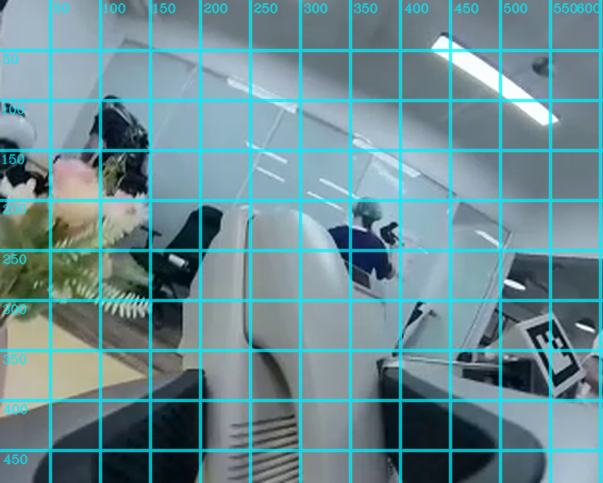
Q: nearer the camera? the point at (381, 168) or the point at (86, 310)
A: The point at (86, 310).
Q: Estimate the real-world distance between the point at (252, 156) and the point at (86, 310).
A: 2.16 meters.
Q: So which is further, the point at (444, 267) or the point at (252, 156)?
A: The point at (444, 267).
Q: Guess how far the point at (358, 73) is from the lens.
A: 3.14 meters.
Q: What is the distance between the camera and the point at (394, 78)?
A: 3.17 meters.
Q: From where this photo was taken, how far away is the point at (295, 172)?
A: 3.06 meters.
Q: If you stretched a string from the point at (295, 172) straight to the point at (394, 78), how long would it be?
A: 1.75 meters.
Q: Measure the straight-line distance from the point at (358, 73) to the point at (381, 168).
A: 1.22 meters.
